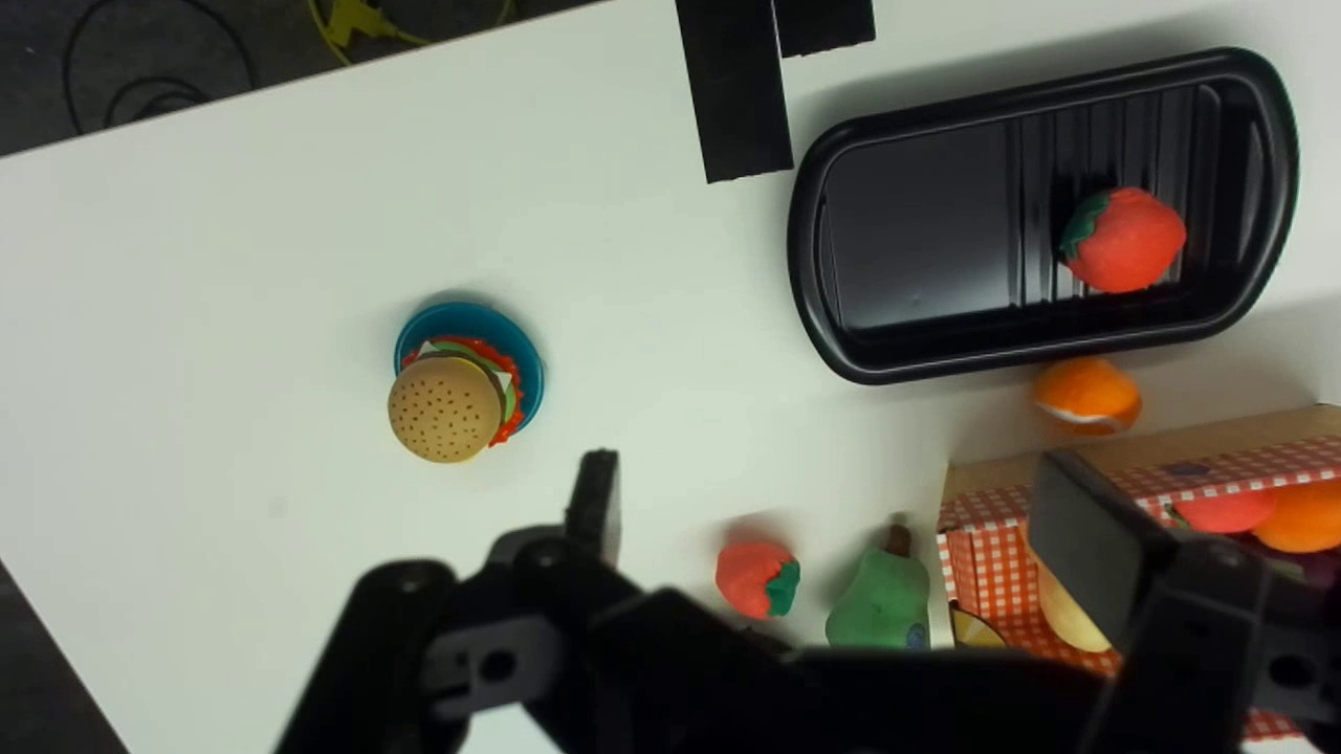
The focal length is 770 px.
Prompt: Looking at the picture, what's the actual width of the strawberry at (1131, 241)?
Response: Best guess: 57mm.

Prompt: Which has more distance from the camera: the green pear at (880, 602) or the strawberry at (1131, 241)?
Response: The green pear.

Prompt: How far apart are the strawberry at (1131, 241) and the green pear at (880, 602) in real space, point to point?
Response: ~261mm

